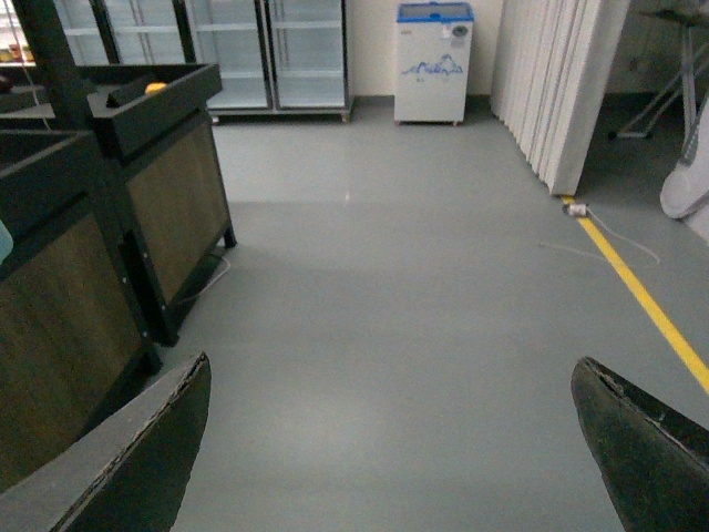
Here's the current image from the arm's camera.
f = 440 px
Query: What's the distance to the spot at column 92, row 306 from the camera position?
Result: 39.5 inches
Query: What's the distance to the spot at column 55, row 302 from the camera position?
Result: 35.1 inches
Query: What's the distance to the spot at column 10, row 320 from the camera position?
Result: 31.2 inches
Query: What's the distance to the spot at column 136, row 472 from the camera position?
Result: 2.8 inches
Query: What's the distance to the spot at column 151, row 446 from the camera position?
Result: 2.9 inches
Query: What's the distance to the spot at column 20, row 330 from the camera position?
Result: 31.9 inches
